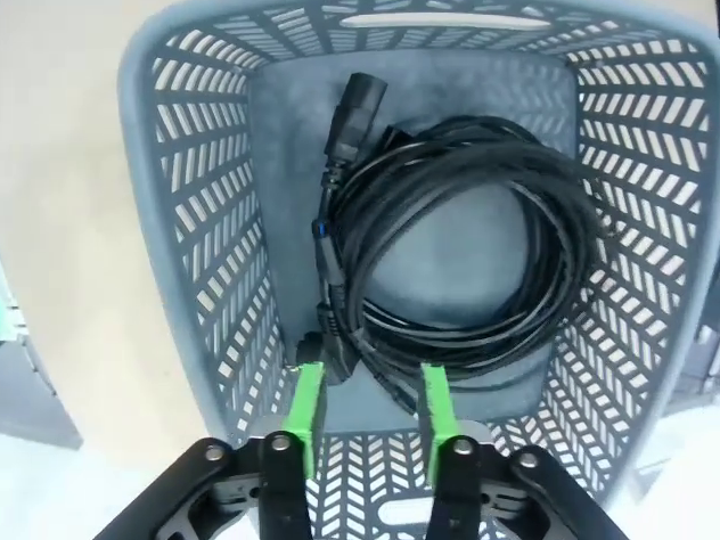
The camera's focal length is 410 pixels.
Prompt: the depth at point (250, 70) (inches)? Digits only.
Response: 7.8

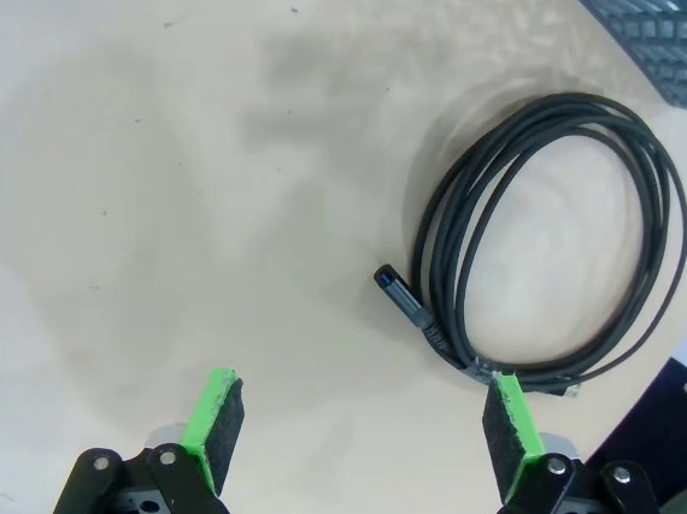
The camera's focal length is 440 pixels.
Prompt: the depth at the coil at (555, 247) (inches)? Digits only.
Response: 8.5

